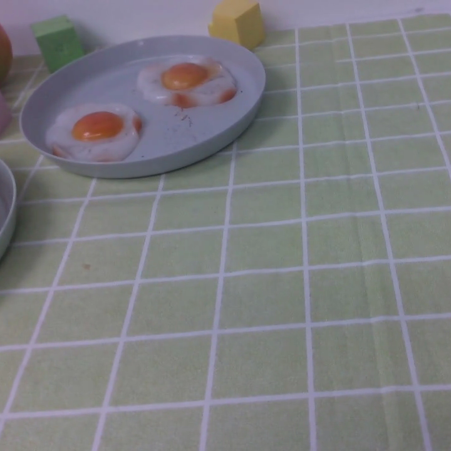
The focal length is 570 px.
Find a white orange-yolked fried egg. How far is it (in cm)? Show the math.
Position in the image: (185, 82)
Edges: (138, 87), (232, 76)
Apparent span = √((232 − 138)² + (87 − 76)²) = 95 px
Real span ≈ 8.0 cm
Depth = focal length × real span / apparent span = 570 × 8.0 / 95 = 48.0 cm
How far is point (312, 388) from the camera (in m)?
0.264
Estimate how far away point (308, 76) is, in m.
0.478
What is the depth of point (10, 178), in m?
0.375
